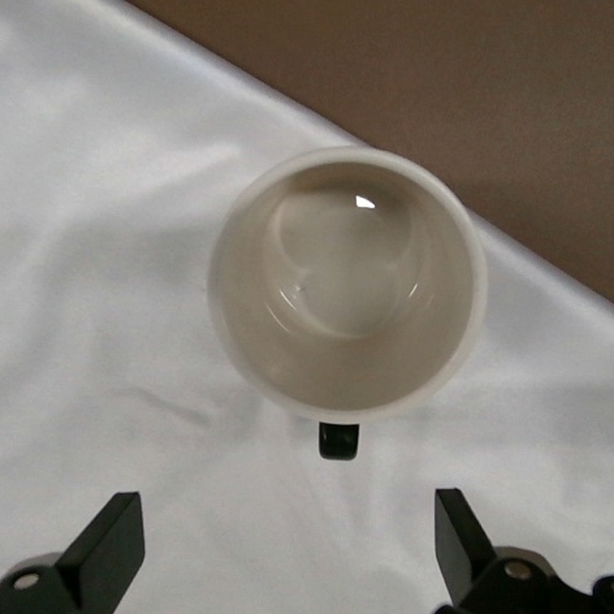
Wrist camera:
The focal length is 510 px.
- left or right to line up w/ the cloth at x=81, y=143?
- left
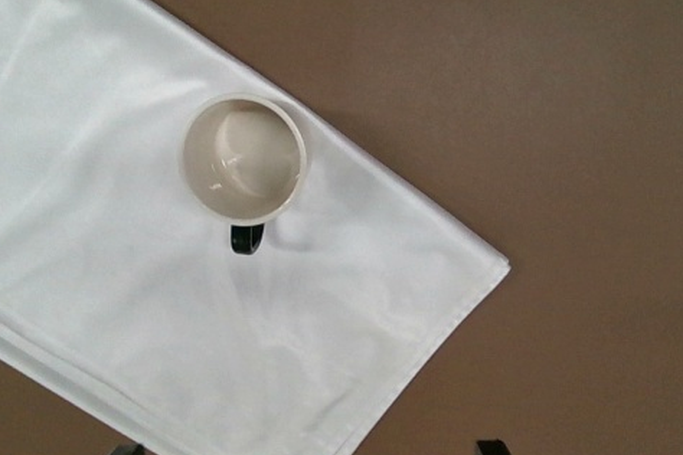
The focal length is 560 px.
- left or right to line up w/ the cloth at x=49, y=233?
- left
